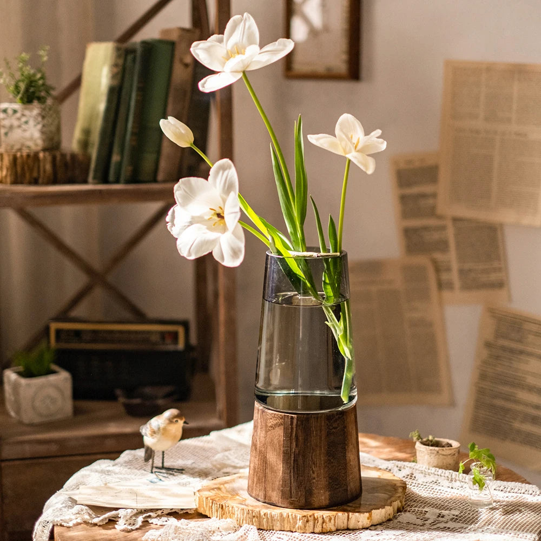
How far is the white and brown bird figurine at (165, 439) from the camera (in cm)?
186.1
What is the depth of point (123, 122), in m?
2.184
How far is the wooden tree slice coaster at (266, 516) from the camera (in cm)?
174.7
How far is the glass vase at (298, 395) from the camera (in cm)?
174.0
